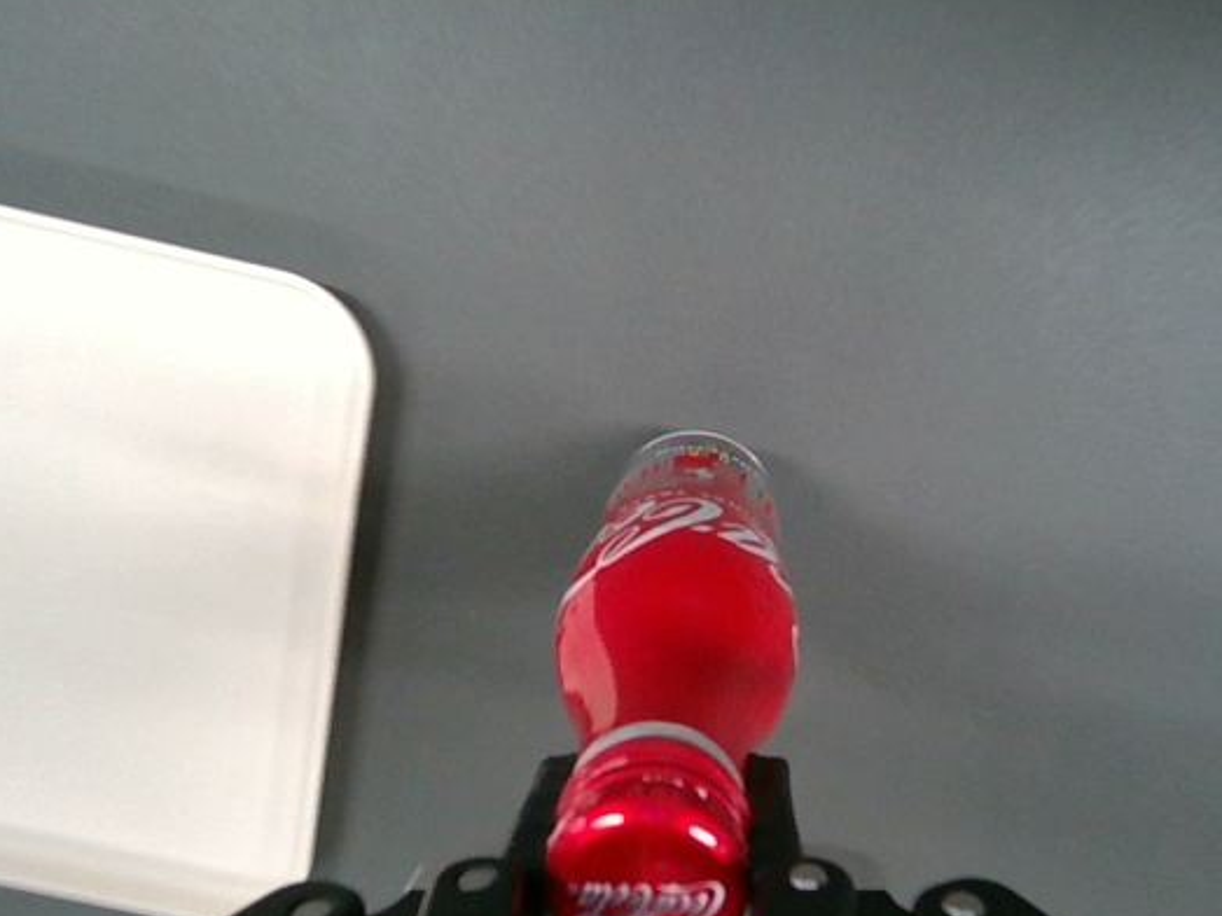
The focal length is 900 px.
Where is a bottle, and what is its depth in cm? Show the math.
Location: (676, 648)
Edges: (565, 698), (782, 707)
Size in pixels = √((782 − 565)² + (707 − 698)²) = 217 px
Physical size ≈ 4.1 cm
Depth = focal length × physical size / size in pixels = 900 × 4.1 / 217 = 17.0 cm
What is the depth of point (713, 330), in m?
0.314
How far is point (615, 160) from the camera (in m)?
0.301
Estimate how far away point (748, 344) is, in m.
0.315
